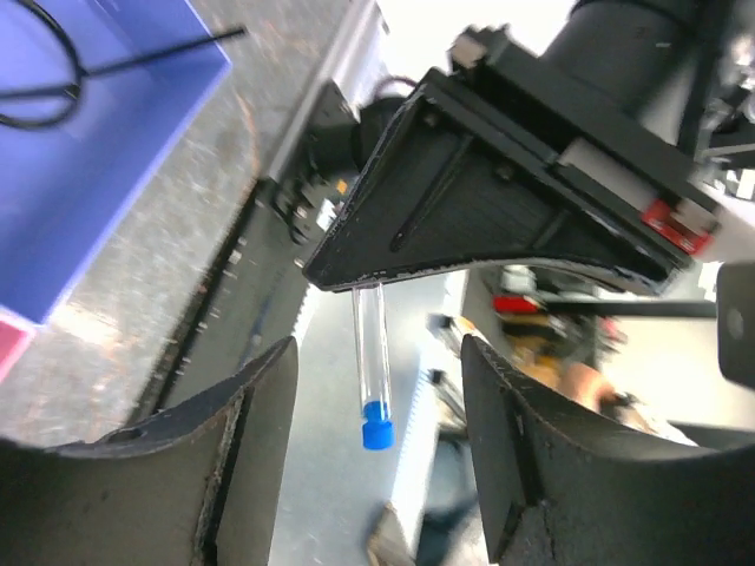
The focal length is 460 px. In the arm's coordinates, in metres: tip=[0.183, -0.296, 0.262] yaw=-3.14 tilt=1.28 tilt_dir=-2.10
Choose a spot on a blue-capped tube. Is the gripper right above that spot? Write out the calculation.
Blue-capped tube: at (371, 329)
Spot straight below the gripper: (23, 335)
Error right in the picture ≈ 0.024 m
Error up in the picture ≈ 0.004 m
Picture right, in the arm's axes = (cos(yaw), sin(yaw)) = (cos(-3.14), sin(-3.14)) = (-1.000, -0.002)
Picture up, in the arm's axes = (-sin(yaw), cos(yaw)) = (0.002, -1.000)
Move = error right × picture right + error up × picture up = 0.024 × (-1.000, -0.002) + 0.004 × (0.002, -1.000) = (-0.024, -0.004) m
Target = tip + move = (0.183, -0.296) + (-0.024, -0.004) = (0.159, -0.300) m
Length of the move = √((-0.024)² + (-0.004)²) = 0.024 m
Lined up (within 0.02 m)? 0.024 ≥ 0.02, so no
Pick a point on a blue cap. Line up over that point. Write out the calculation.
Blue cap: at (379, 436)
Spot straight below the gripper: (23, 335)
Error right in the picture ≈ 0.029 m
Error up in the picture ≈ -0.038 m
Picture right, in the arm's axes = (cos(yaw), sin(yaw)) = (cos(-3.14), sin(-3.14)) = (-1.000, -0.002)
Picture up, in the arm's axes = (-sin(yaw), cos(yaw)) = (0.002, -1.000)
Move = error right × picture right + error up × picture up = 0.029 × (-1.000, -0.002) + (-0.038) × (0.002, -1.000) = (-0.029, 0.038) m
Target = tip + move = (0.183, -0.296) + (-0.029, 0.038) = (0.154, -0.258) m
Length of the move = √((-0.029)² + 0.038²) = 0.048 m
Already lined up (within 0.02 m)? 0.048 ≥ 0.02, so no
